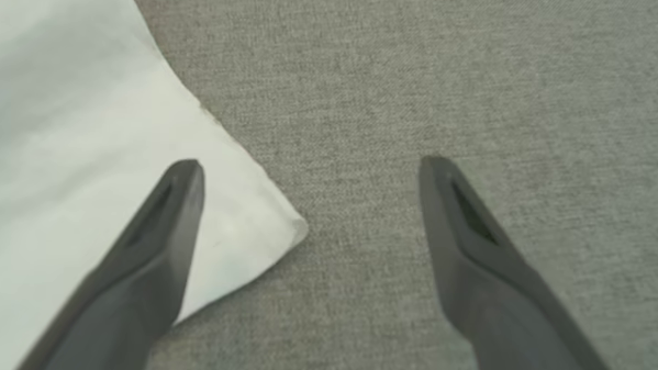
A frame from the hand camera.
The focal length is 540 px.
Query: What's the depth of the spot at pixel 599,131 in this frame in inches? Roughly is fine. Spell it out.
Result: six inches
Query: What's the camera's distance to the spot at pixel 302,161 in inches? Roughly is fine. Spell it out.
Result: six inches
Query: Does the spot at pixel 591,65 fall at a range of less than 10 inches from the camera? Answer yes or no.
Result: yes
Query: Which of the spot at pixel 610,303 or the spot at pixel 533,88 is the shorter distance from the camera?
Result: the spot at pixel 610,303
Query: Is the spot at pixel 476,315 in excess of 2 inches from the lens? Answer yes or no.
Result: yes
Query: Tell me the distance from the viewpoint to the spot at pixel 576,213. Report lengths in inches. Roughly is fine. Spell it out.
Result: five inches
Query: Distance between the spot at pixel 599,131 and the spot at pixel 476,315 please
Report lengths in inches. Roughly is fine. Spell it out.
Result: four inches
